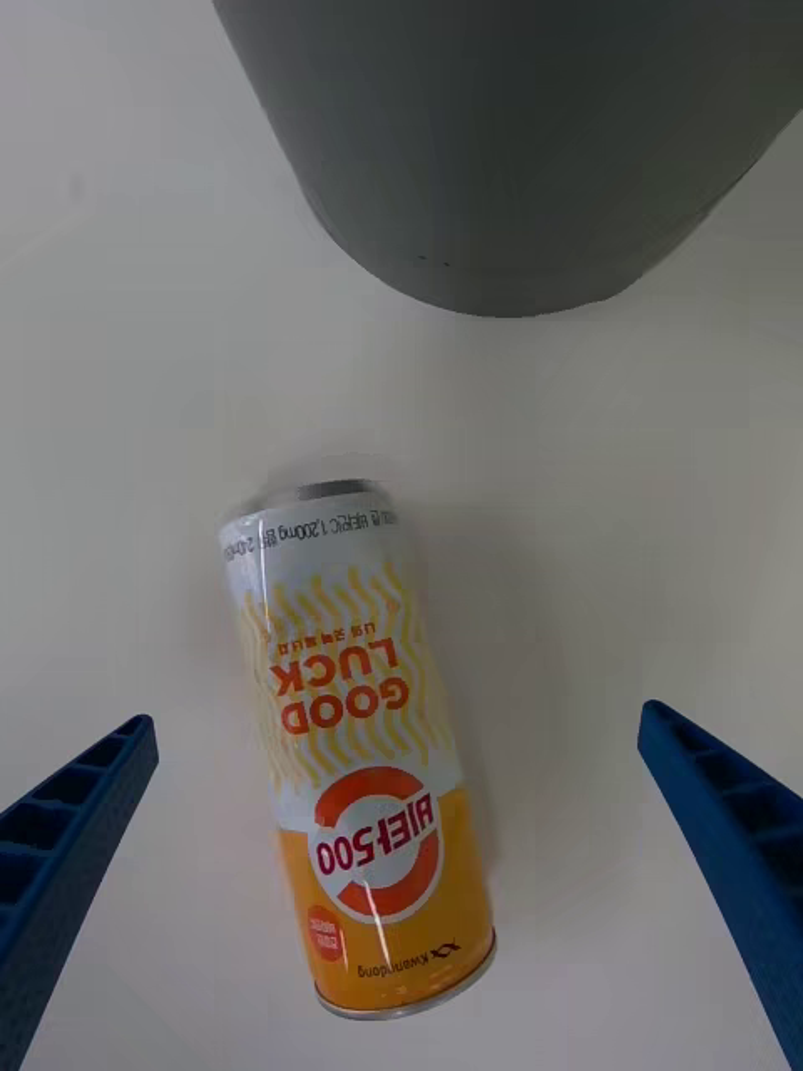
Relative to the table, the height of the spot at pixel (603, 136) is 9.6cm.
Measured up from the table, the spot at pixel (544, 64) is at 11.6cm.
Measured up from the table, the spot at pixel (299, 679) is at 5.1cm.
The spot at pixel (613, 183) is 7.8cm above the table.
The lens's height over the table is 21.9cm.
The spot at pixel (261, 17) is 10.5cm above the table.
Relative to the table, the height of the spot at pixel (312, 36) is 10.9cm.
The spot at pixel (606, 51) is 11.9cm above the table.
